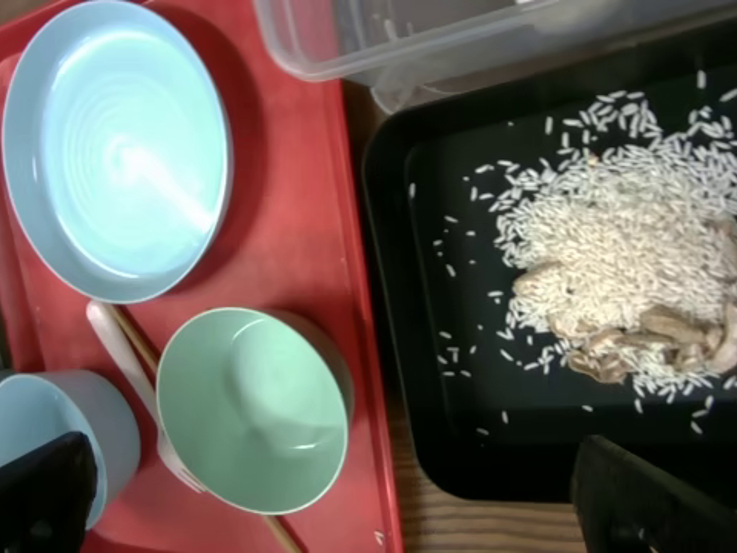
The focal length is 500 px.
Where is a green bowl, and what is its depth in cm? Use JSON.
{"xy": [254, 383], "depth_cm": 31.9}
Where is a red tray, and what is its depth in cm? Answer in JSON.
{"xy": [284, 260], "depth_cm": 29.9}
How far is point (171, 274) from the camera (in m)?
0.316
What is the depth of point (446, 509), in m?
0.289
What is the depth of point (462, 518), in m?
0.287
